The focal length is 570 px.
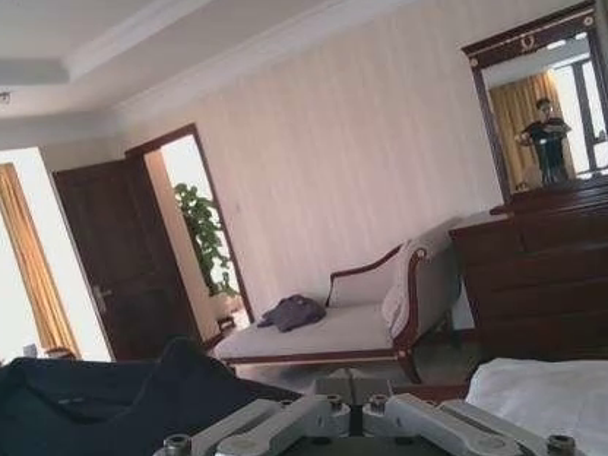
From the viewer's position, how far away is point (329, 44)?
393.7cm

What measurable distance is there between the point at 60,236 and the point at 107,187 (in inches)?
23.57

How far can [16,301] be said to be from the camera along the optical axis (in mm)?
4548

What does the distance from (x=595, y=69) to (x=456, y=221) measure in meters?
1.109

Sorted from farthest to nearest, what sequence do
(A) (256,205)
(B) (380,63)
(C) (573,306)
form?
(A) (256,205) > (B) (380,63) > (C) (573,306)

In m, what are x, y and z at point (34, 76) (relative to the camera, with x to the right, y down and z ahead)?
(-1.719, -0.964, 3.732)

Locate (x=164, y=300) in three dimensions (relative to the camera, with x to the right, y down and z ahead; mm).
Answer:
(-1267, 661, 5220)

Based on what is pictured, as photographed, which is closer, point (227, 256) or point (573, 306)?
point (573, 306)

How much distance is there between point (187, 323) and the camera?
5.352m

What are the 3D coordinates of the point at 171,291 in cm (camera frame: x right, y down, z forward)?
(-121.8, 59.0, 530.1)

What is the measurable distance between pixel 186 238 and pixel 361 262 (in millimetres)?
1968

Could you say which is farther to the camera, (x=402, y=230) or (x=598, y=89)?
(x=402, y=230)

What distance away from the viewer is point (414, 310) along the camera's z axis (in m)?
3.204

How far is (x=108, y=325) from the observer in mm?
4809

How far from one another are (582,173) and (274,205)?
2221mm

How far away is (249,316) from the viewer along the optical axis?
489.0 cm

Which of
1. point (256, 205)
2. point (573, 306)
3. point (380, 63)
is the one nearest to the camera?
point (573, 306)

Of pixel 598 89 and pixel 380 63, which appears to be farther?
pixel 380 63

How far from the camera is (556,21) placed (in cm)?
306.3

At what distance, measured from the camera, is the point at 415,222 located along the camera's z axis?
12.698 feet

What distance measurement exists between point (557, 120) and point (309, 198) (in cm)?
180.8

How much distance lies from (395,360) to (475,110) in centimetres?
165.8

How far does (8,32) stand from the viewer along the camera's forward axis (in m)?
3.139
